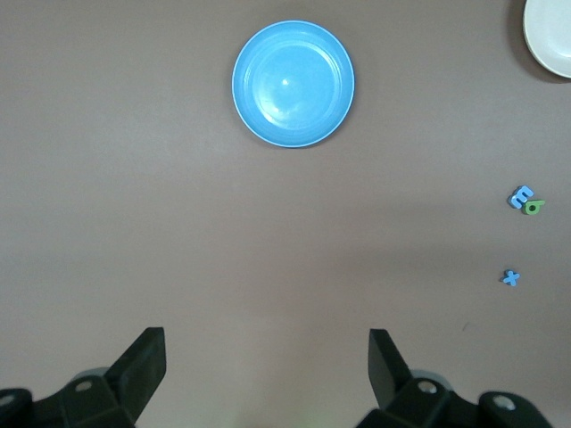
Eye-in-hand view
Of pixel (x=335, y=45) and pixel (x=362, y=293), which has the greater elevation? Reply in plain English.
Pixel (x=335, y=45) is higher.
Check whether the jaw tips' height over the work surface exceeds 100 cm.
No
